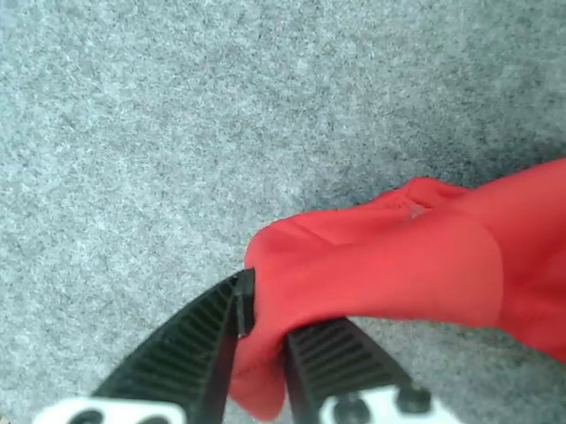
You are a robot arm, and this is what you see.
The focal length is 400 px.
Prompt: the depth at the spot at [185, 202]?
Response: The depth is 197mm.

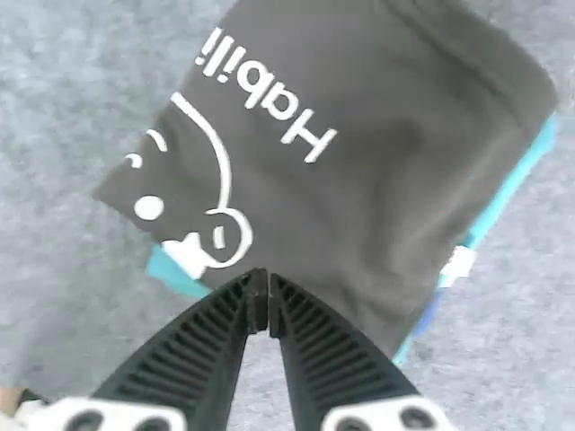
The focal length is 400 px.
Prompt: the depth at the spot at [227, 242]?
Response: The depth is 191mm.

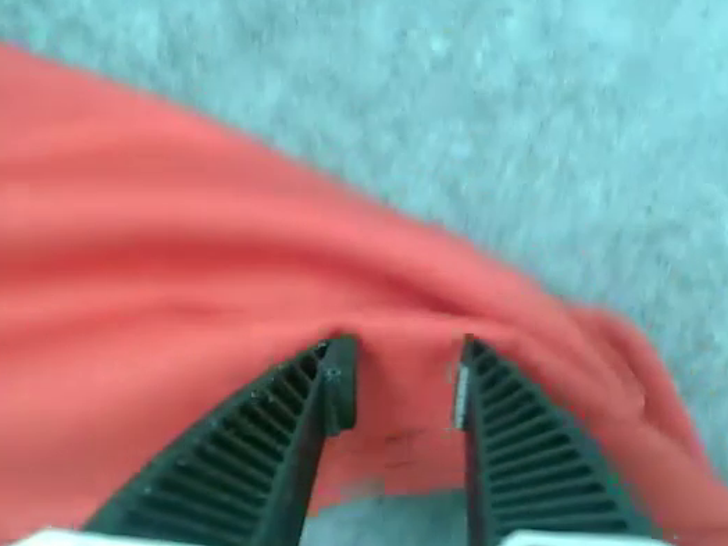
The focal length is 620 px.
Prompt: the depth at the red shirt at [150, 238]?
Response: The depth is 148mm.

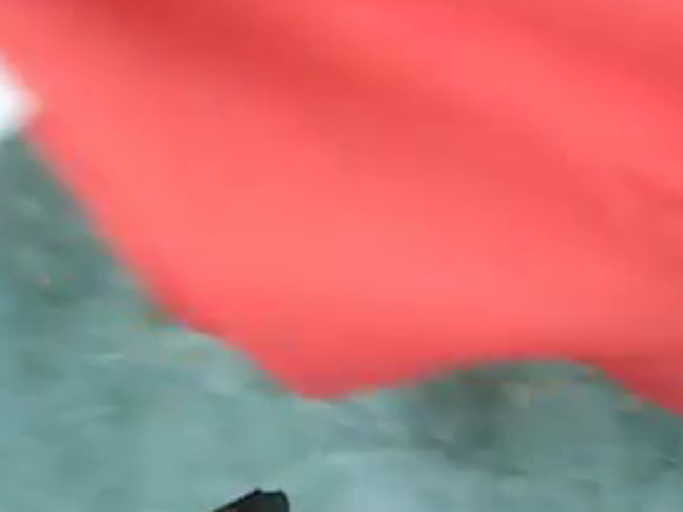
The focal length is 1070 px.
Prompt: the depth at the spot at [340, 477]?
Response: The depth is 158mm.

